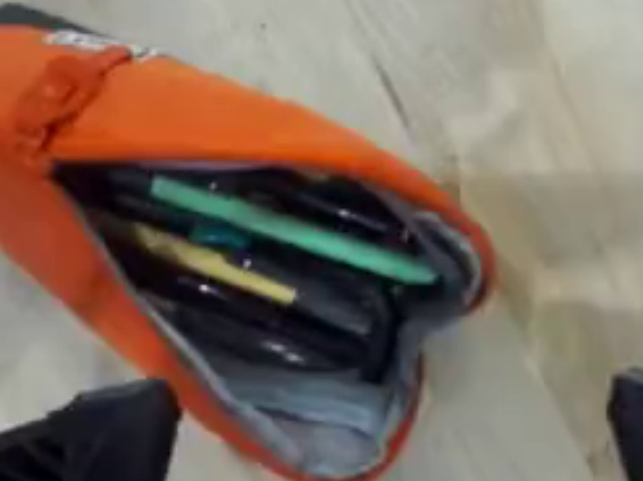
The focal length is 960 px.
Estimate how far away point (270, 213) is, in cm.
36.5
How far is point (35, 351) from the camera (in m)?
0.408
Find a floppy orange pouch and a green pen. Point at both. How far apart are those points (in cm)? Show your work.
Floppy orange pouch: pixel (247, 244), depth ≈ 37.4 cm
Green pen: pixel (210, 205), depth ≈ 36.3 cm
Offset across the image ≈ 1.9 cm
Depth offset = 37.4 − 36.3 = 1.1 cm
Straight-line distance = √(offset across the image² + depth offset²) = √(1.9² + 1.1²) = 2.2 cm
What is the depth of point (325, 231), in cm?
36.7
